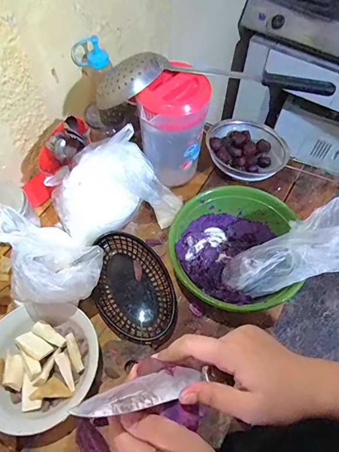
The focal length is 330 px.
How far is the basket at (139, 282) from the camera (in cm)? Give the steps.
Edge pixels: (132, 235), (132, 342)
True size ≈ 19.8 cm
Size in the image = 342 - 235 = 107 px
Depth = focal length * true size / size in the image = 330 * 19.8 / 107 = 61.1 cm
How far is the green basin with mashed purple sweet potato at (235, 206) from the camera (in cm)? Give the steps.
Edge pixels: (169, 229), (289, 229)
True size ≈ 21.9 cm
Size in the image = 289 - 169 = 120 px
Depth = focal length * true size / size in the image = 330 * 21.9 / 120 = 60.2 cm
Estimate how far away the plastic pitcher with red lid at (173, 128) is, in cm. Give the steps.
Edge pixels: (190, 73), (167, 186)
True size ≈ 22.3 cm
Size in the image = sqrt((190 - 167)^2 + (186 - 73)^2) = 115 px
Depth = focal length * true size / size in the image = 330 * 22.3 / 115 = 64.0 cm
